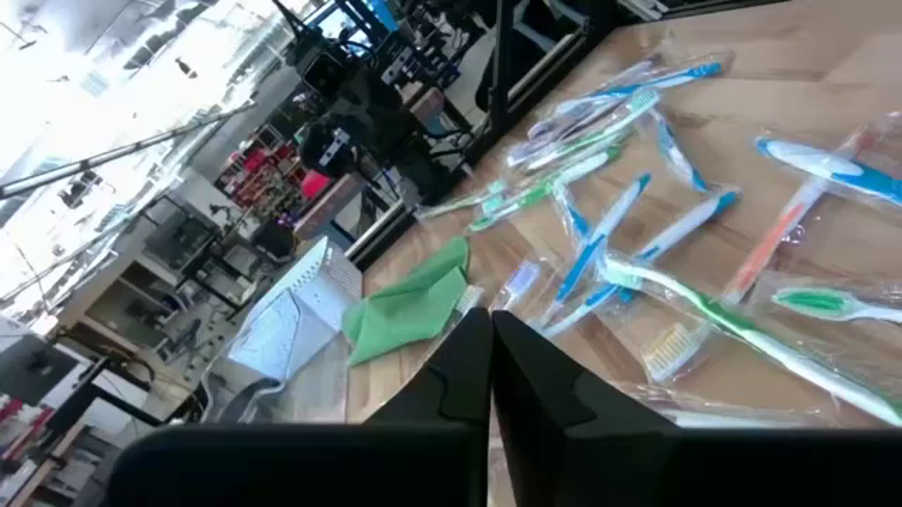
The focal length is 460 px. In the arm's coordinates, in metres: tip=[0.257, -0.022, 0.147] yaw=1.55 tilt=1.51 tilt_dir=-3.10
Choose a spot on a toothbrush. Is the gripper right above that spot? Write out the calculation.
Toothbrush: pixel (822, 303)
Spot straight below the gripper: below the image
Gap right in the image ≈ 0.087 m
Gap up in the image ≈ 0.091 m
Image right, in the arm's axes = (cos(yaw), sin(yaw)) = (cos(1.55), sin(1.55)) = (0.021, 1.000)
Image up, in the arm's axes = (-sin(yaw), cos(yaw)) = (-1.000, 0.021)
Move = gap right × image right + gap up × image up = 0.087 × (0.021, 1.000) + 0.091 × (-1.000, 0.021) = (-0.089, 0.089) m
Target = tip + move = (0.257, -0.022) + (-0.089, 0.089) = (0.168, 0.067) m
Length of the move = √((-0.089)² + 0.089²) = 0.126 m
Lined up (within 0.02 m)? 0.126 ≥ 0.02, so no
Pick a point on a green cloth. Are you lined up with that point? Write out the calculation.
Green cloth: pixel (399, 317)
Spot straight below the gripper: below the image
Gap right in the image ≈ -0.189 m
Gap up in the image ≈ 0.328 m
Image right, in the arm's axes = (cos(yaw), sin(yaw)) = (cos(1.55), sin(1.55)) = (0.021, 1.000)
Image up, in the arm's axes = (-sin(yaw), cos(yaw)) = (-1.000, 0.021)
Move = gap right × image right + gap up × image up = -0.189 × (0.021, 1.000) + 0.328 × (-1.000, 0.021) = (-0.332, -0.182) m
Target = tip + move = (0.257, -0.022) + (-0.332, -0.182) = (-0.075, -0.204) m
Length of the move = √((-0.332)² + (-0.182)²) = 0.379 m
Lined up (within 0.02 m)? 0.379 ≥ 0.02, so no
